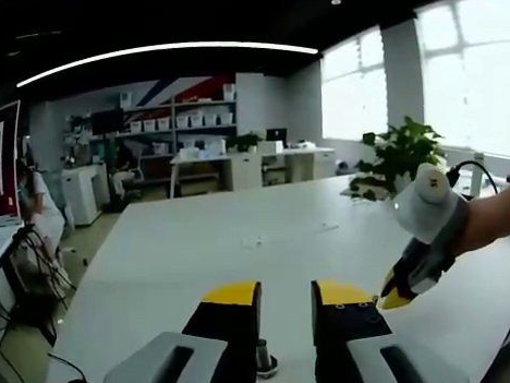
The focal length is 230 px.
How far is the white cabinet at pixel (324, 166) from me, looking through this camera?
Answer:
129.7 inches.
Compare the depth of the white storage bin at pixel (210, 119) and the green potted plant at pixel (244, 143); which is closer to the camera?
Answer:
The green potted plant.
